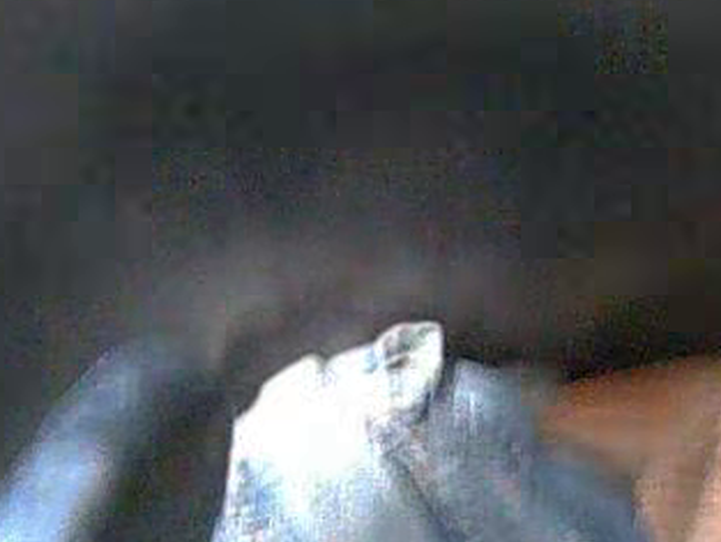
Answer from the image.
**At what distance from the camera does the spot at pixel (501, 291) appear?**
26.7 cm.

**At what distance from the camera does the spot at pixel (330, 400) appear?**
28.9 cm.

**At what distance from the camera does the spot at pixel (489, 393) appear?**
30.0 cm.

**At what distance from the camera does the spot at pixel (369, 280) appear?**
26.2 cm.

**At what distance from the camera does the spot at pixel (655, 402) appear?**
26.9 cm.

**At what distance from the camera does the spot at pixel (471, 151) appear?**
22.1 cm.

